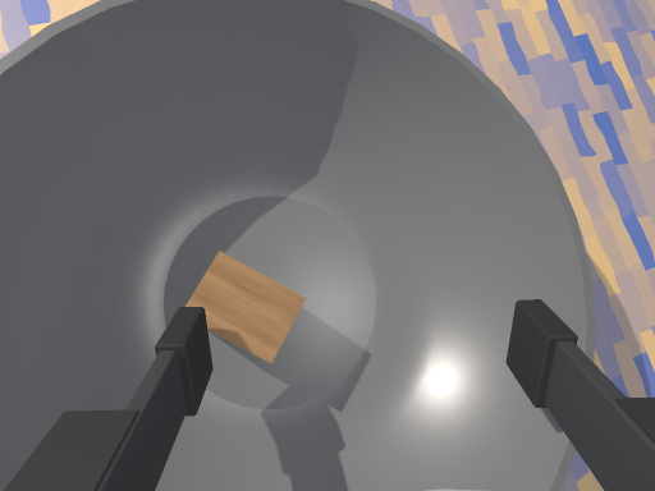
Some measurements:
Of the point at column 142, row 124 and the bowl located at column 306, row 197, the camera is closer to the point at column 142, row 124.
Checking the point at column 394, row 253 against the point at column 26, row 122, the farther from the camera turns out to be the point at column 394, row 253.
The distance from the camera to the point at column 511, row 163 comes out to 14.0 cm.
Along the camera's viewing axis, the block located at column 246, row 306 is 12.9 cm out.
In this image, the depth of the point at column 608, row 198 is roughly 19.9 cm.
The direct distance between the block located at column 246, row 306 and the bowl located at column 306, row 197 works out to 5.3 cm.
